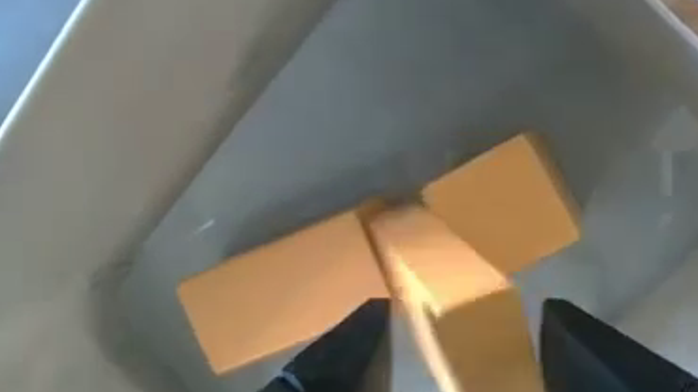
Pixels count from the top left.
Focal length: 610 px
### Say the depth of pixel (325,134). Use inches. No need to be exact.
8 inches

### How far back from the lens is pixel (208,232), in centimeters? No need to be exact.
21 centimeters

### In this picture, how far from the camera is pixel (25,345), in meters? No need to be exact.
0.19 meters

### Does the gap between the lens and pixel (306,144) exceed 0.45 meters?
Nope

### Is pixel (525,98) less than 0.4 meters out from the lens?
Yep

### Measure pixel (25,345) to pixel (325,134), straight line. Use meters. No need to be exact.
0.11 meters

